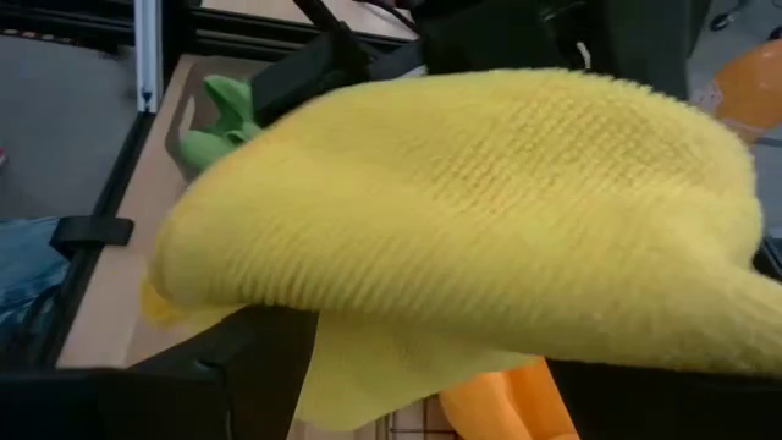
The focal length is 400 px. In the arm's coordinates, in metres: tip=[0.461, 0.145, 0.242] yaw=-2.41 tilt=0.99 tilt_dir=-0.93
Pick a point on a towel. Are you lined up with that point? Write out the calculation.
Towel: pixel (464, 208)
Going straight down, the gripper lands at: (432, 289)
Error right in the image ≈ -0.004 m
Error up in the image ≈ -0.007 m, ignoring height (the point only appears above the landing spot because of the viewpoint)
Image right, in the arm's axes = (cos(yaw), sin(yaw)) = (cos(-2.41), sin(-2.41)) = (-0.744, -0.668)
Image up, in the arm's axes = (-sin(yaw), cos(yaw)) = (0.668, -0.744)
Move = error right × image right + error up × image up = -0.004 × (-0.744, -0.668) + (-0.007) × (0.668, -0.744) = (-0.002, 0.008) m
Target = tip + move = (0.461, 0.145) + (-0.002, 0.008) = (0.459, 0.153) m
Distance to move = √((-0.002)² + 0.008²) = 0.008 m
Lined up (within 0.02 m)? 0.008 < 0.02, so yes
